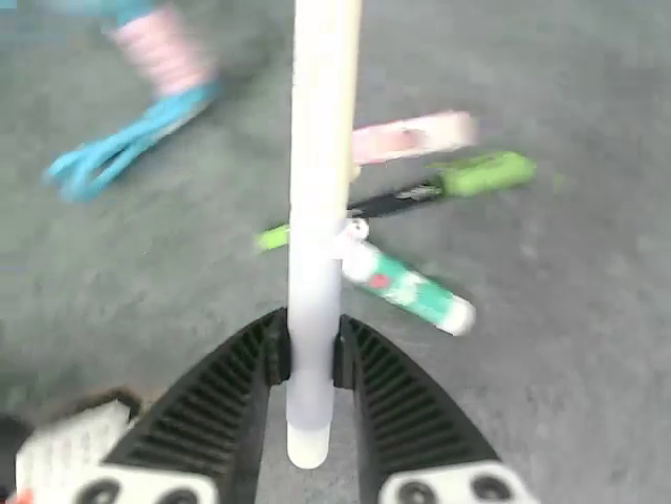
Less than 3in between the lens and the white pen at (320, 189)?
No
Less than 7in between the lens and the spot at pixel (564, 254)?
No
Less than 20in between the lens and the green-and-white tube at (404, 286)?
Yes
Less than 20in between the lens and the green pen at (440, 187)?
Yes
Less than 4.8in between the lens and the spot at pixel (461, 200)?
No
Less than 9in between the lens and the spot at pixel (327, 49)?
Yes
